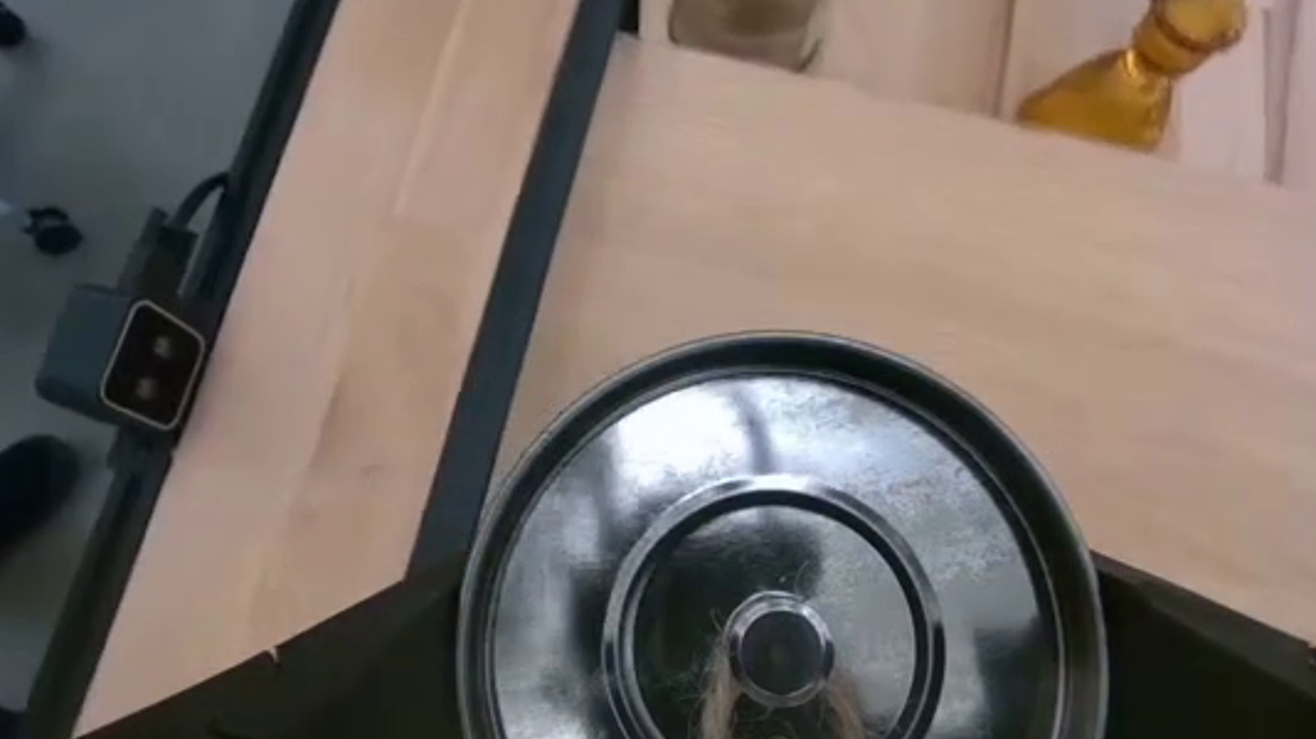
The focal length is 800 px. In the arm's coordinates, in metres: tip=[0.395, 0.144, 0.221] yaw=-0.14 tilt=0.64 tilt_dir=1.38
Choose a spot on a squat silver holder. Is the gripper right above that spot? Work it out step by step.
Squat silver holder: pixel (787, 612)
Spot straight below the gripper: (768, 581)
Error right in the picture ≈ 0.000 m
Error up in the picture ≈ -0.005 m
Picture right, in the arm's axes = (cos(yaw), sin(yaw)) = (cos(-0.14), sin(-0.14)) = (0.990, -0.140)
Picture up, in the arm's axes = (-sin(yaw), cos(yaw)) = (0.140, 0.990)
Move = error right × picture right + error up × picture up = 0.000 × (0.990, -0.140) + (-0.005) × (0.140, 0.990) = (-0.001, -0.005) m
Goal = tip + move = (0.395, 0.144) + (-0.001, -0.005) = (0.394, 0.139) m
Distance to move = √((-0.001)² + (-0.005)²) = 0.005 m
Lined up (within 0.02 m)? 0.005 < 0.02, so yes
